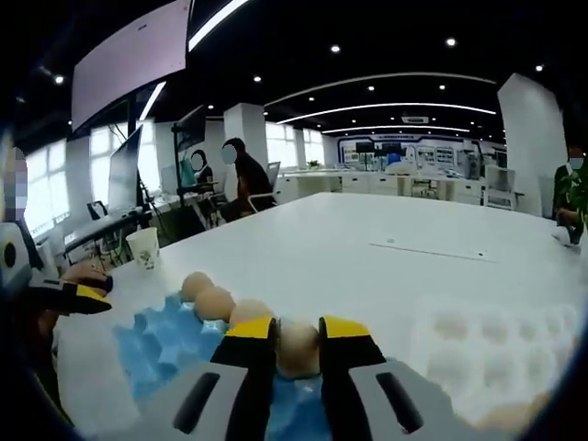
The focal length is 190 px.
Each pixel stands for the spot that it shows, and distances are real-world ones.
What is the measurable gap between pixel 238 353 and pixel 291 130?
647.9 centimetres

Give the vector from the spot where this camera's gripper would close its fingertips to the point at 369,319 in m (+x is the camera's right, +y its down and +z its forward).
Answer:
(0.067, 0.043, 0.055)

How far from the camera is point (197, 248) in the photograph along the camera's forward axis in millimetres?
420

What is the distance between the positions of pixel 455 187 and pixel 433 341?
253.5 centimetres

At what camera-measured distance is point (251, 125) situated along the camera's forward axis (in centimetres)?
390.8

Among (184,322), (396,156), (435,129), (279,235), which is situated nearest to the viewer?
(184,322)

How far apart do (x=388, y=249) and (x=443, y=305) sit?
17.1 cm

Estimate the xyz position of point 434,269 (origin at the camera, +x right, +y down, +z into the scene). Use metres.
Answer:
(0.216, 0.066, 0.245)

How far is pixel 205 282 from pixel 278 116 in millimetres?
6181

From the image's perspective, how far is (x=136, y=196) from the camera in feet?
1.256

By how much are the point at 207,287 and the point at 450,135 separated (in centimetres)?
689.0

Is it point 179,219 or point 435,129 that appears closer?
point 179,219

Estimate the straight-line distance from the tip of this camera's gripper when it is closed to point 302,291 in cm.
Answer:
12.1

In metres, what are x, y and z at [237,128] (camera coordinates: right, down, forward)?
(-1.326, -2.230, 3.785)

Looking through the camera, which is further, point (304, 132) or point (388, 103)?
point (304, 132)

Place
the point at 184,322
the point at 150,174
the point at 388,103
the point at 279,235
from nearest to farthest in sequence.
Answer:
the point at 184,322 < the point at 279,235 < the point at 150,174 < the point at 388,103

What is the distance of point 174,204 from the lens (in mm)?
1651

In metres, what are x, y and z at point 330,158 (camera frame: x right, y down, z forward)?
(1.062, -2.215, 5.854)

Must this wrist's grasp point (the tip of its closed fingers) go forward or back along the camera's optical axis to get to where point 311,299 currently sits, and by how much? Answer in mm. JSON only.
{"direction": "forward", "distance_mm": 102}

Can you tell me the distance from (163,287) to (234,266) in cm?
13.6

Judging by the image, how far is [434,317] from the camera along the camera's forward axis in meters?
0.158

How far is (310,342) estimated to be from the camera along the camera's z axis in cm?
9.2

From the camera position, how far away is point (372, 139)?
5475 millimetres

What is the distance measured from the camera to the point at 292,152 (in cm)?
585.4

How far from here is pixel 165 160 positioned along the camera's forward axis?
3.545 metres

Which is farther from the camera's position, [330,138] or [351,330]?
[330,138]

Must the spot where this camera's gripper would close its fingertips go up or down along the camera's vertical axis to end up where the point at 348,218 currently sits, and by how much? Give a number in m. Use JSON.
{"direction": "up", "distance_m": 0.084}
